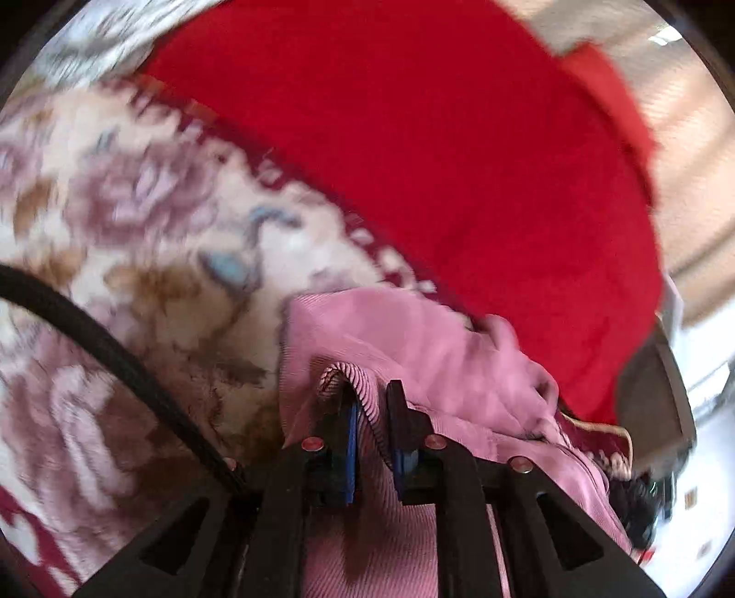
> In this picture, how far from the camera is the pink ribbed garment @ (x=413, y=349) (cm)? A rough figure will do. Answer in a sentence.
It's roughly 19 cm from the lens.
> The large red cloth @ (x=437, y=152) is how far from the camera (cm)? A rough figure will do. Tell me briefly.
About 30 cm.
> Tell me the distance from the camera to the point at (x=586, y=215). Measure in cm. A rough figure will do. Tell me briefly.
36 cm, roughly.
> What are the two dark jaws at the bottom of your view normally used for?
They are used for grasping and holding objects.
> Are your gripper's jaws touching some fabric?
Yes, they are.
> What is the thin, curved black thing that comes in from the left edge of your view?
A black cable or tube
